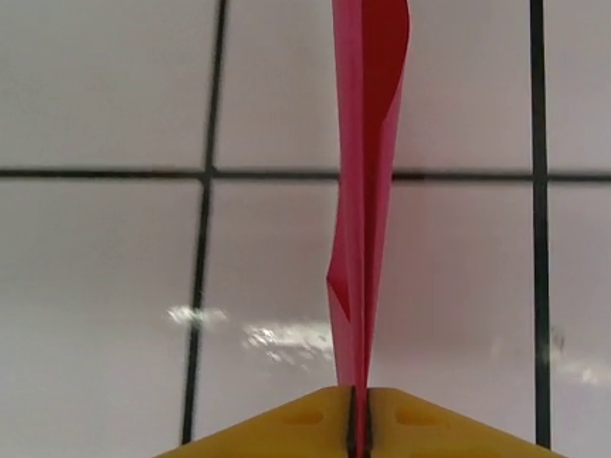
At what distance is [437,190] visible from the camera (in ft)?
0.526

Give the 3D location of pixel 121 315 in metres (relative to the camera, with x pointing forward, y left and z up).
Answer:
(0.178, 0.056, -0.026)

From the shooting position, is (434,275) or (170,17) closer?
(434,275)

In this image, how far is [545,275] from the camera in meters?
0.150

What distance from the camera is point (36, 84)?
0.196m

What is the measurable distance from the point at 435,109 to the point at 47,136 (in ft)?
0.419

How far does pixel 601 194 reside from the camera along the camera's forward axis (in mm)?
149

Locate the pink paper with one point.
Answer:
[369,78]

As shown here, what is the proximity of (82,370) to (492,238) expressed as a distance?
12.9 cm

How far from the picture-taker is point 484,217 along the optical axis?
156 mm

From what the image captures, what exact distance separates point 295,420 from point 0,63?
0.596ft

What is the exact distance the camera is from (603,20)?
6.11 inches

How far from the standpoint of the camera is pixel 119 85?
0.189 meters

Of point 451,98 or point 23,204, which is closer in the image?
point 451,98

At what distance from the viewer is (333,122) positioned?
6.69 inches

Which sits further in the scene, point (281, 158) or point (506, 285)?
point (281, 158)

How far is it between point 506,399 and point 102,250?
0.129 metres

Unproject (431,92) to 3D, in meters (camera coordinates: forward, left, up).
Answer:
(0.164, -0.038, 0.041)
